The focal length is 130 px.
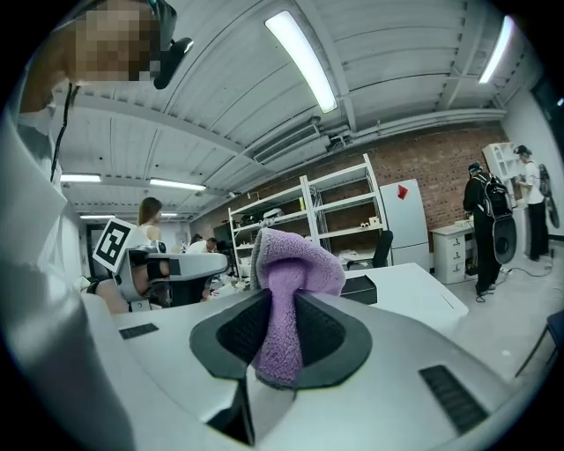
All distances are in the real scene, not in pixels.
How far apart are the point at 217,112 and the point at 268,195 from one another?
2.17 meters

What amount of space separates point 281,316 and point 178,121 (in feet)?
7.87

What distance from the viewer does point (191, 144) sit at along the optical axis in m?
1.89

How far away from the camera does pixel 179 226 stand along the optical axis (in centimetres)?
481.1

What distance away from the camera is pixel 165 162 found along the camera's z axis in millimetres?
2040

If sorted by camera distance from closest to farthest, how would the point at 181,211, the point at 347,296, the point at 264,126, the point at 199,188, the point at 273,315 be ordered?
the point at 273,315, the point at 347,296, the point at 264,126, the point at 199,188, the point at 181,211

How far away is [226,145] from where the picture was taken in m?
2.01

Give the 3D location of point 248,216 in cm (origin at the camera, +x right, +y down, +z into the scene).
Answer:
(-82.8, -17.9, 306.9)

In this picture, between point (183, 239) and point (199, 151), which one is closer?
point (199, 151)

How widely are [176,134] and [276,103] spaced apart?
1622mm

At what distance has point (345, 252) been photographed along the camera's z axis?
7.053 feet

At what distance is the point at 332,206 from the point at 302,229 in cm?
107.7

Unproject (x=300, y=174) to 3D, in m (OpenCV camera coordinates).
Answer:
(0.379, -1.109, 2.892)

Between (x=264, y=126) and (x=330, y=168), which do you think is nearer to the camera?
(x=264, y=126)

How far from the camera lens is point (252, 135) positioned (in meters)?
2.09

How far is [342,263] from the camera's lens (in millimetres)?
1774

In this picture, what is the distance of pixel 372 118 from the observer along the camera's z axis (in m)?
1.84

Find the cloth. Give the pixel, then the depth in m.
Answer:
[295, 260], 0.107 m
